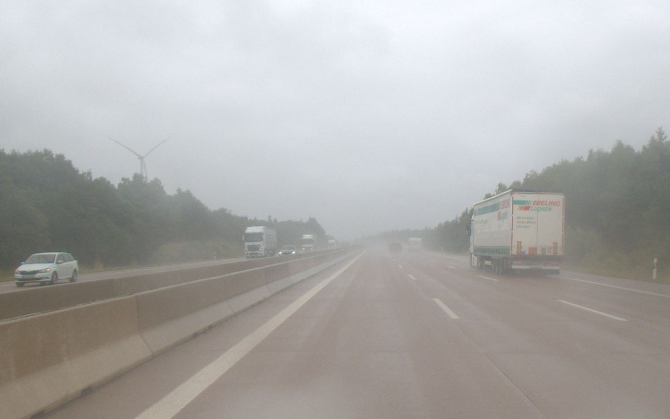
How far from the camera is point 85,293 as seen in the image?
14.9 m

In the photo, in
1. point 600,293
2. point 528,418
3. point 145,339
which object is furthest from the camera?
point 600,293

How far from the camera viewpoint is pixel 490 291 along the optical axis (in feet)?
121

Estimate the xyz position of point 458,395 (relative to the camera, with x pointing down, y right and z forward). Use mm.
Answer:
(1771, 1231, 7910)

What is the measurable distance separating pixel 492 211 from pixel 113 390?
30.2 metres

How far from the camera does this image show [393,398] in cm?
789

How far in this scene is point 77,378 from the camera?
7.79m

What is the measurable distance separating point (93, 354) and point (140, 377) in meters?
0.75

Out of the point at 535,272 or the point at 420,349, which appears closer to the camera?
the point at 420,349

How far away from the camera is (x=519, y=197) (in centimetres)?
3671

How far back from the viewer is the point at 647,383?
28.4ft

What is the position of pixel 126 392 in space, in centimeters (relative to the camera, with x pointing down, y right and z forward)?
(176, -210, 823)

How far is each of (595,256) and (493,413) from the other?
3090 centimetres

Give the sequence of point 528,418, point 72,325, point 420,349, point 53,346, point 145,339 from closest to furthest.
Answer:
1. point 528,418
2. point 53,346
3. point 72,325
4. point 145,339
5. point 420,349

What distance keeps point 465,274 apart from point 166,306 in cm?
2682

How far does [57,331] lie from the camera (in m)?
7.98

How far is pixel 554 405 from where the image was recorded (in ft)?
24.4

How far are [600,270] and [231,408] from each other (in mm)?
31550

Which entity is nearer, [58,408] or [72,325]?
[58,408]

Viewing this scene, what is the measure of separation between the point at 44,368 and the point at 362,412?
287cm

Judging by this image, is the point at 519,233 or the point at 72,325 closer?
the point at 72,325

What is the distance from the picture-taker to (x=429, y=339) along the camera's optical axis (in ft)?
41.5

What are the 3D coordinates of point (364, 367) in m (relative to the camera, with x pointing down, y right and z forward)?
(1.84, 0.37, 9.75)
